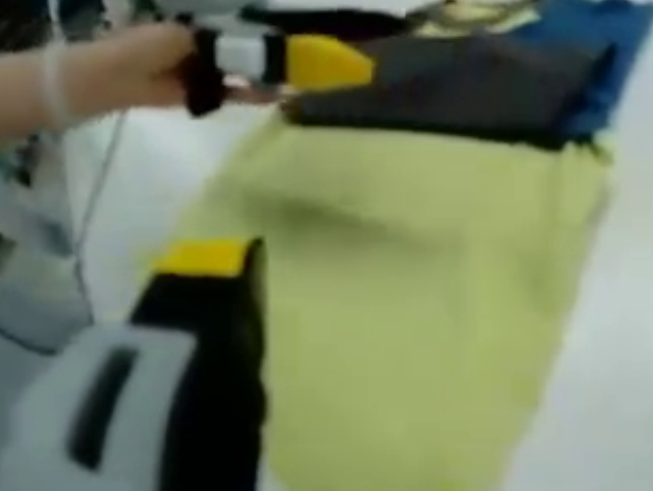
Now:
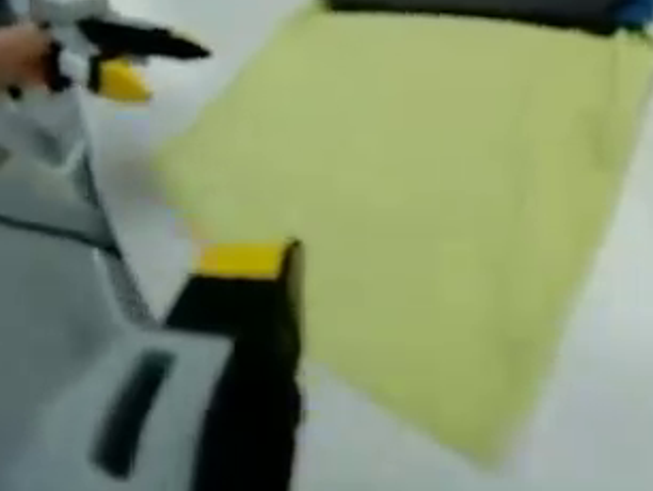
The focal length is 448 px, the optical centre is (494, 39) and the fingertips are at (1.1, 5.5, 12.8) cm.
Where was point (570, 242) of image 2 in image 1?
[507, 388]
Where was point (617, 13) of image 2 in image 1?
[567, 123]
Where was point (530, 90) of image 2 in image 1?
[473, 220]
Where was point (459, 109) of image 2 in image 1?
[403, 243]
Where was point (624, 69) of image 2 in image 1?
[571, 189]
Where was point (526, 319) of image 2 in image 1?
[476, 437]
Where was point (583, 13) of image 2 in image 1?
[532, 123]
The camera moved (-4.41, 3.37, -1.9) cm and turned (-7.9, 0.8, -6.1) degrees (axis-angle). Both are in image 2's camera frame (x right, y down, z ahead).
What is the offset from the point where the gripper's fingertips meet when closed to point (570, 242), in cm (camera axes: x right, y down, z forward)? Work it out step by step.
Same point in image 1: (507, 388)
Lens distortion: too large to triangulate
Depth ≈ 17.9 cm
Right of the camera ≈ 3.3 cm
Down from the camera ≈ 8.8 cm
From the fingertips = (right, down, depth) - fingertips = (3.3, 8.8, 17.9) - (1.1, 5.5, 12.8) = (2.2, 3.3, 5.1) cm
If I closed now, would that point be between the fingertips? no
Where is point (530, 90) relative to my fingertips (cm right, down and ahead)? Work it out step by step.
Same point in image 1: (473, 220)
Lens distortion: small
Without the rotation = (473, 220) rotated by (7.9, -0.8, 6.1) degrees = (453, 148)
Shift in x = 453 - 530 = -77 px
Pixels from centre = 453 - 494 = -41 px
Depth = (focal length × move right - pixels from centre × move ahead) / shift = (448 × (-4.41) - (-41) × (-1.9)) / (-77) = (-1975.68 - 77.9) / (-77) = -2053.58 / (-77) = 26.7 cm
Right of the camera = (x - centre x) × depth / focal length = (530 - 494) × 26.7 / 448 = 2.1 cm
Down from the camera = (y - centre y) × depth / focal length = (90 - 39) × 26.7 / 448 = 3.0 cm
From the fingertips = (right, down, depth) - fingertips = (2.1, 3.0, 26.7) - (1.1, 5.5, 12.8) = (1.0, -2.5, 13.9) cm
If I closed now, would that point be between the fingertips? no
